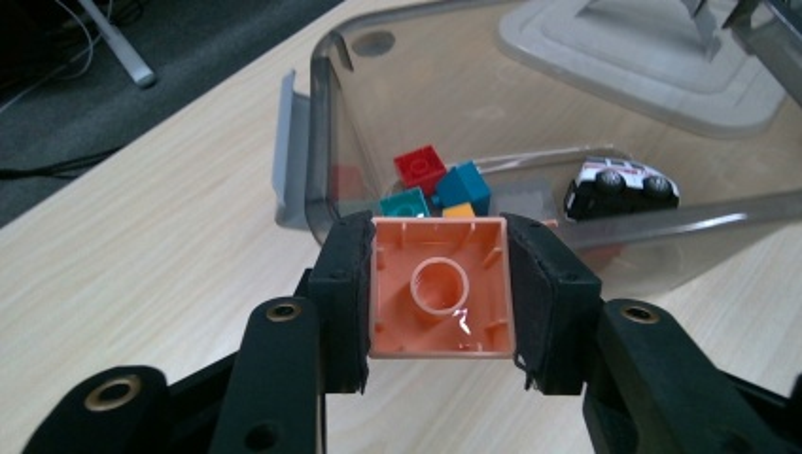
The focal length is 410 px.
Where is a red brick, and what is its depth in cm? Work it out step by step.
Position in the image: (422, 169)
Endpoints: (401, 181), (443, 164)
Size in pixels = √((443 − 401)² + (181 − 164)²) = 45 px
Physical size ≈ 3.4 cm
Depth = focal length × physical size ÷ size in pixels = 410 × 3.4 ÷ 45 = 31.0 cm
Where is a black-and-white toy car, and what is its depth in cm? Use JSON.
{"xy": [623, 186], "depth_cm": 25.4}
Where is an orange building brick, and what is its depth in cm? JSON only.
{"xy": [439, 288], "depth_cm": 10.2}
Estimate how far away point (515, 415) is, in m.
0.237
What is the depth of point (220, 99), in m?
0.414
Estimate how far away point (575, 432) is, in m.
0.229
